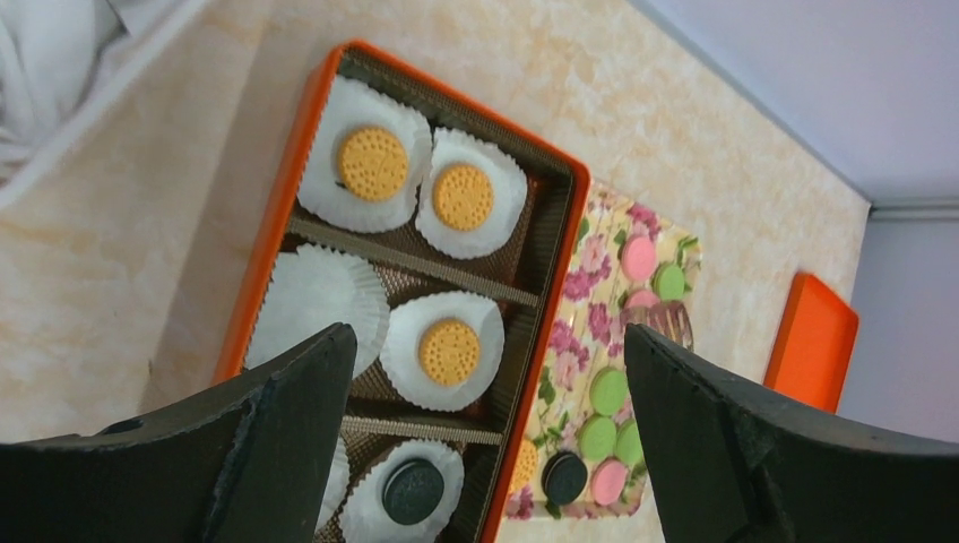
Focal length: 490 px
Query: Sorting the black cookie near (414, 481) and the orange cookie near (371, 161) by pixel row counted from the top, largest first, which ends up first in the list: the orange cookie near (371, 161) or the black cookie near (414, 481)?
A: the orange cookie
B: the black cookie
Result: B: the black cookie
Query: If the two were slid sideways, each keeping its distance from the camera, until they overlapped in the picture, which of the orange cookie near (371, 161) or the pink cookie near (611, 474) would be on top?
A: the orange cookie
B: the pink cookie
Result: A: the orange cookie
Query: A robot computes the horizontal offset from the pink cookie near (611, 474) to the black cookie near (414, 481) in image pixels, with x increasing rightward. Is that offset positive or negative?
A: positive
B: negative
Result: B: negative
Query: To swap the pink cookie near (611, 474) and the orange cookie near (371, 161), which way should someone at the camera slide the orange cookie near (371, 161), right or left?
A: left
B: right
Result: B: right
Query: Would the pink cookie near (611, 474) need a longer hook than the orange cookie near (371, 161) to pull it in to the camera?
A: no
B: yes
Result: B: yes
